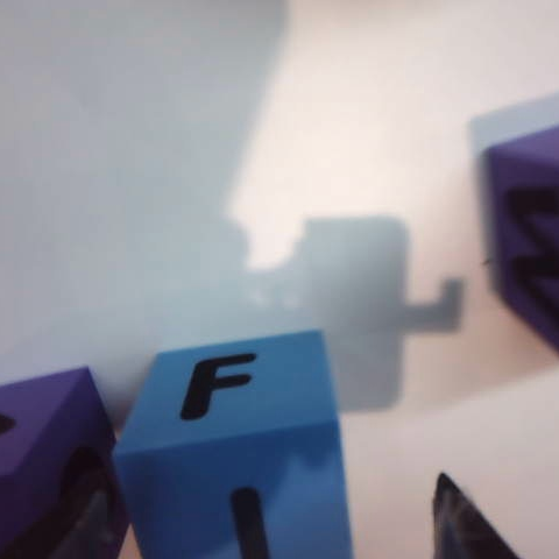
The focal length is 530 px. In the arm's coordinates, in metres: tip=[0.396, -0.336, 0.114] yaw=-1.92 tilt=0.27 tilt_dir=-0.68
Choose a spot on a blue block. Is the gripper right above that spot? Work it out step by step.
Blue block: pixel (231, 457)
Where the gripper would land: (271, 420)
Offset right in the image ≈ -0.009 m
Offset up in the image ≈ -0.007 m
Image right, in the arm's axes = (cos(yaw), sin(yaw)) = (cos(-1.92), sin(-1.92)) = (-0.342, -0.940)
Image up, in the arm's axes = (-sin(yaw), cos(yaw)) = (0.940, -0.342)
Move = offset right × image right + offset up × image up = -0.009 × (-0.342, -0.940) + (-0.007) × (0.940, -0.342) = (-0.004, 0.011) m
New position = tip + move = (0.396, -0.336) + (-0.004, 0.011) = (0.392, -0.325) m
Distance to move = √((-0.004)² + 0.011²) = 0.012 m
Lined up (within 0.02 m)? 0.012 < 0.02, so yes
